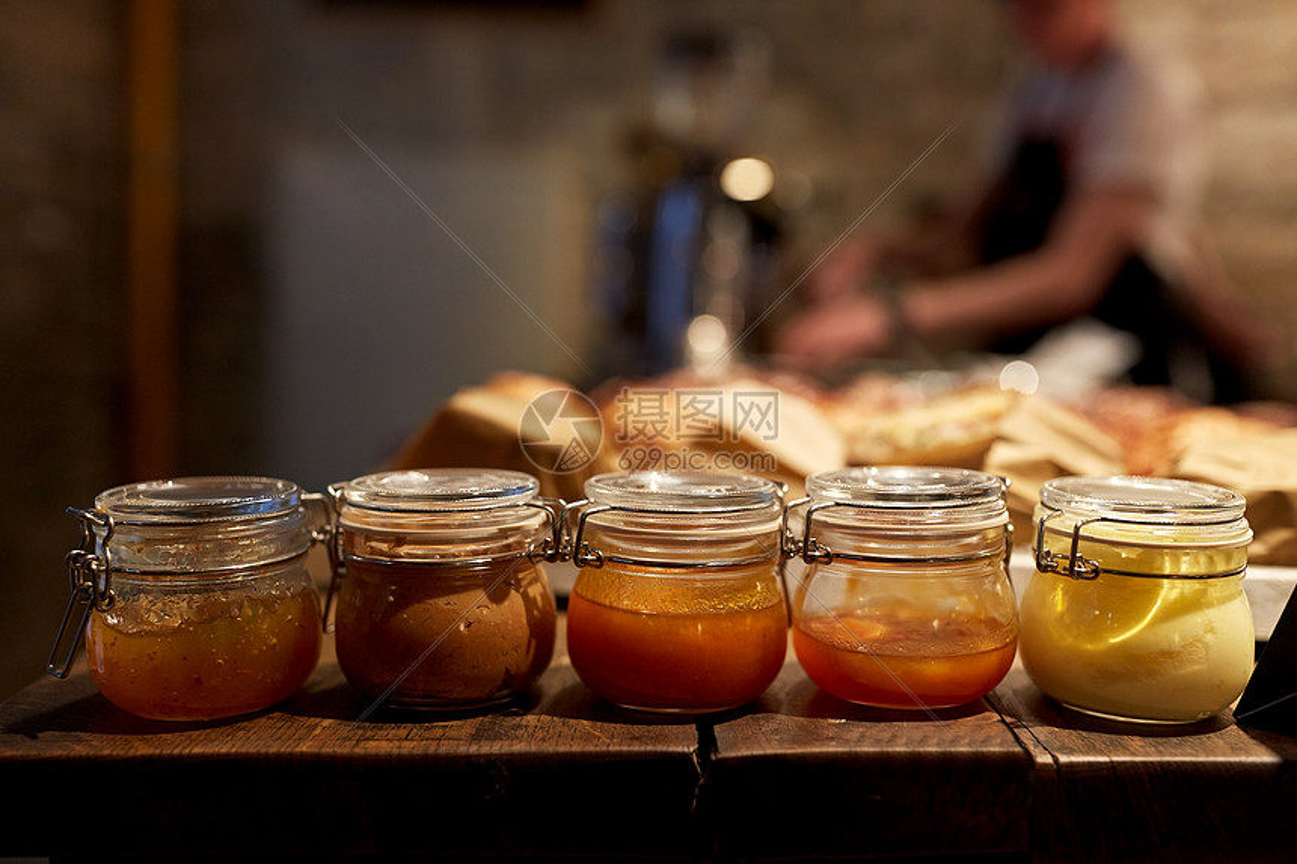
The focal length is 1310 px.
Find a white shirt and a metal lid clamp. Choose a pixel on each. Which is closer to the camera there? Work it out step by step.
White shirt: at (1122, 137), depth ≈ 167.5 cm
Metal lid clamp: at (85, 585), depth ≈ 51.6 cm
Comparison: 51.6 < 167.5
Closer: metal lid clamp
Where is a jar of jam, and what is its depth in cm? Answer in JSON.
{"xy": [196, 594], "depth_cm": 51.2}
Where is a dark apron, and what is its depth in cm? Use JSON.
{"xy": [1124, 285], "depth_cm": 181.0}
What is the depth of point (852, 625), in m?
0.540
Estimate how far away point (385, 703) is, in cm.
52.7
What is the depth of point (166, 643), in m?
0.507
